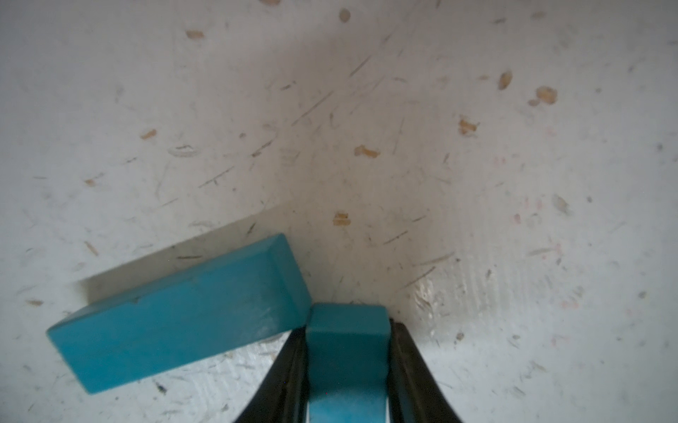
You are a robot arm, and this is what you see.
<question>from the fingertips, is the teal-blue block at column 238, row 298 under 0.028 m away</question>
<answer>no</answer>
